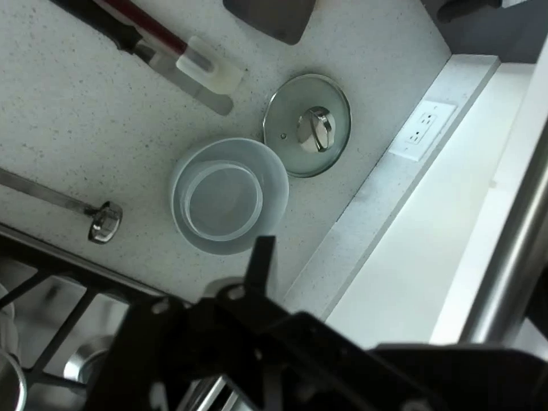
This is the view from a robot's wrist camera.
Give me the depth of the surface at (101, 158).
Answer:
57.5cm
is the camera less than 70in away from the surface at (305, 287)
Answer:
yep
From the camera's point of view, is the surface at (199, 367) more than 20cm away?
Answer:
nope
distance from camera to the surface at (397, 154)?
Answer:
79.3cm
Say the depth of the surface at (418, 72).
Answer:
79.1cm
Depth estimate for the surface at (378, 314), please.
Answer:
67.2cm
